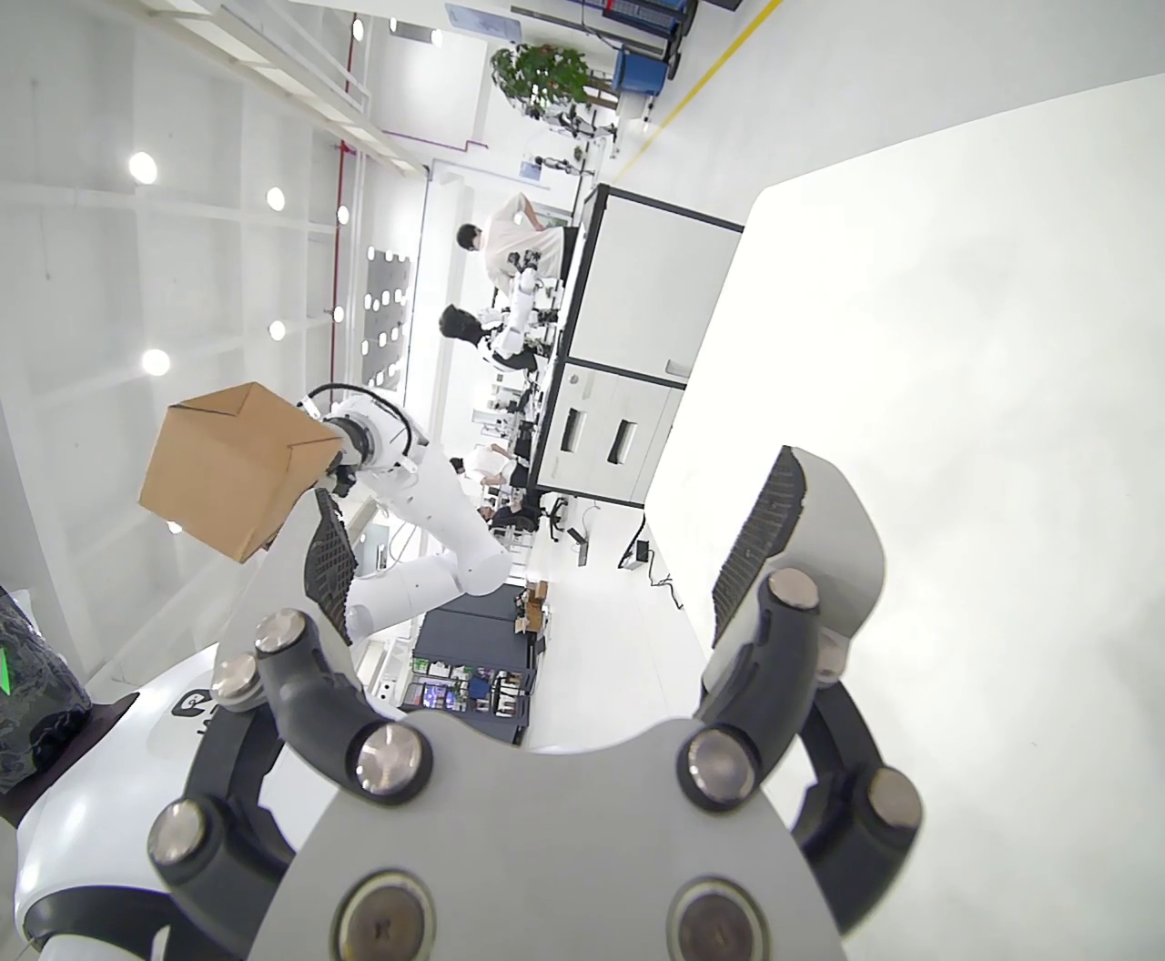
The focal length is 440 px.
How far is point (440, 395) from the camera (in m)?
6.59
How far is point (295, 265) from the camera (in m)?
4.93
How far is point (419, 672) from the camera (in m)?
4.76
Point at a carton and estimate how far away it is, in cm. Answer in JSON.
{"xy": [232, 469], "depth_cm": 26.6}
